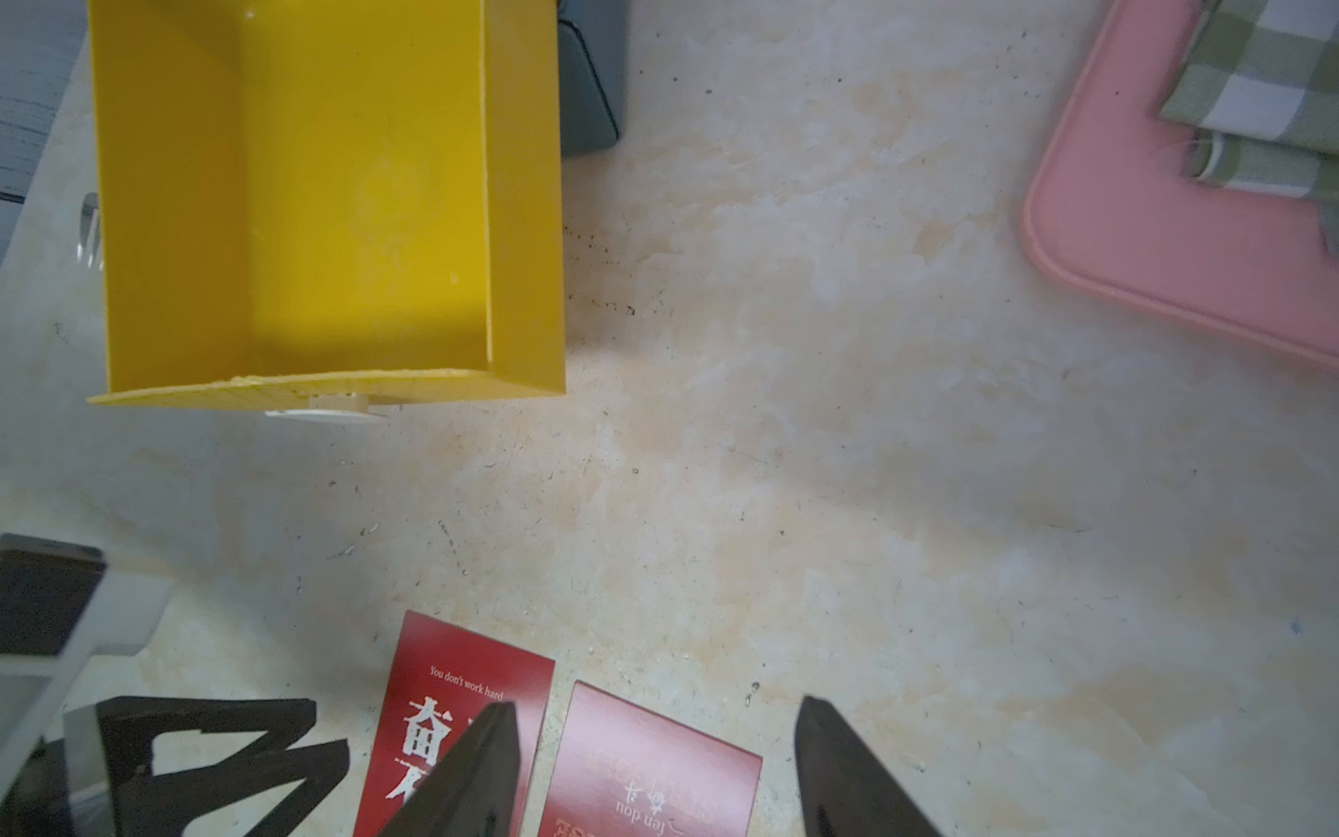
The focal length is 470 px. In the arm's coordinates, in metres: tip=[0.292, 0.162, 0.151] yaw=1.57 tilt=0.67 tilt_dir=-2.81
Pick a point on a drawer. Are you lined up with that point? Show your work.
Drawer: at (326, 203)
Going straight down, the gripper lands at: (736, 604)
Error right in the image ≈ -0.186 m
Error up in the image ≈ 0.179 m
Image right, in the arm's axes = (cos(yaw), sin(yaw)) = (cos(1.57), sin(1.57)) = (0.001, 1.000)
Image up, in the arm's axes = (-sin(yaw), cos(yaw)) = (-1.000, 0.001)
Move = error right × image right + error up × image up = -0.186 × (0.001, 1.000) + 0.179 × (-1.000, 0.001) = (-0.179, -0.186) m
New position = tip + move = (0.292, 0.162) + (-0.179, -0.186) = (0.113, -0.024) m
Length of the move = √((-0.179)² + (-0.186)²) = 0.258 m
Lined up (within 0.02 m)? 0.258 ≥ 0.02, so no
